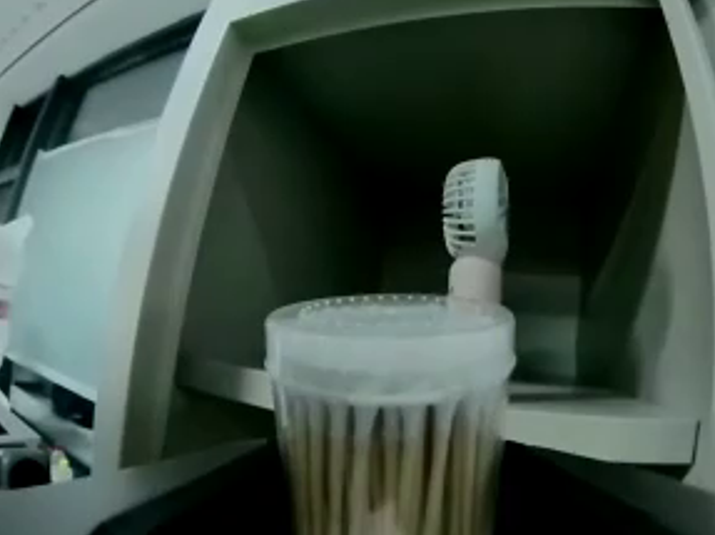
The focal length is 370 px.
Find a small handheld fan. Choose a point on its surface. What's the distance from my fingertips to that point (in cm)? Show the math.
Where the fingertips would meet: at (374, 432), depth ≈ 10.7 cm
Small handheld fan: at (477, 187), depth ≈ 18.7 cm
Forward = object depth - fingertip depth = 18.7 - 10.7 = 8.0 cm
Right of the fingertips ≈ 4.8 cm
Down from the fingertips ≈ -8.8 cm
Total distance = √(forward² + right² + down²) = √(8.0² + 4.8² + (-8.8)²) = 12.8 cm
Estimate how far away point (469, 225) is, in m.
0.189
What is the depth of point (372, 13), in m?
0.190
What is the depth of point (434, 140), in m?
0.363
